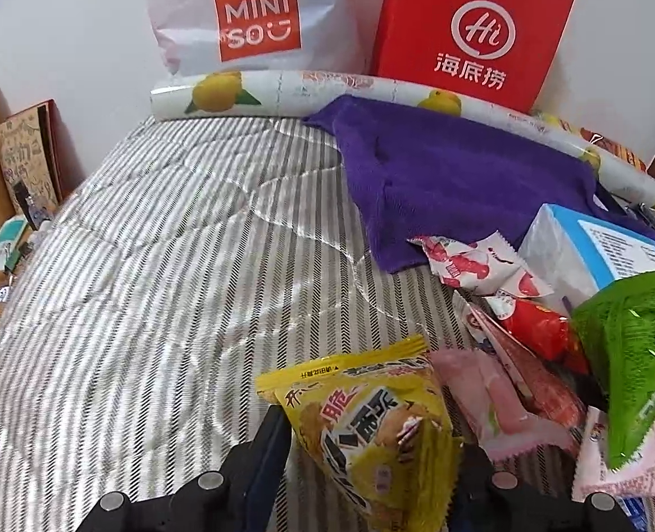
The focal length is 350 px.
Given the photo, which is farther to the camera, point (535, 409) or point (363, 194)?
point (363, 194)

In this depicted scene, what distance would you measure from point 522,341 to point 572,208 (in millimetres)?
272

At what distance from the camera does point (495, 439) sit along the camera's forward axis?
0.10m

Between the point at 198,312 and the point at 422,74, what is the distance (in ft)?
1.29

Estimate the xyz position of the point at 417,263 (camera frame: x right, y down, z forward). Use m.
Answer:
(0.057, -0.002, 0.215)

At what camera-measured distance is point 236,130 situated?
345 mm

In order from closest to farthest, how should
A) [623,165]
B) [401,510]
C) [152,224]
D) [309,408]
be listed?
[401,510] → [309,408] → [152,224] → [623,165]

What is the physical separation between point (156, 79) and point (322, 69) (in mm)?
304

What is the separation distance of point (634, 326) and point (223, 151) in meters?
0.33

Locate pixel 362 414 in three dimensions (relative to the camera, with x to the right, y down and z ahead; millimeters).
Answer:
(8, 37, 81)

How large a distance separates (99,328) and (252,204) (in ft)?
0.45

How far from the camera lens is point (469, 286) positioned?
0.543 ft

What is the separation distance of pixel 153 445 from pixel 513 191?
1.166ft

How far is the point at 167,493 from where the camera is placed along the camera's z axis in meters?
0.11

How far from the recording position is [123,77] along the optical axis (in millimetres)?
446

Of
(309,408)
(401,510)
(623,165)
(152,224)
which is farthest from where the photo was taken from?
(623,165)

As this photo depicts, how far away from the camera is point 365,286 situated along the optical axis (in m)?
0.20

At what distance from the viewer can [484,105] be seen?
1.173ft

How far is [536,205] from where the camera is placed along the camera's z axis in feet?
0.97

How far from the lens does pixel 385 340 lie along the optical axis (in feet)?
0.57

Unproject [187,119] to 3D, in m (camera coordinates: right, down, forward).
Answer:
(-0.164, -0.177, 0.359)

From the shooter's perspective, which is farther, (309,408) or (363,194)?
(363,194)
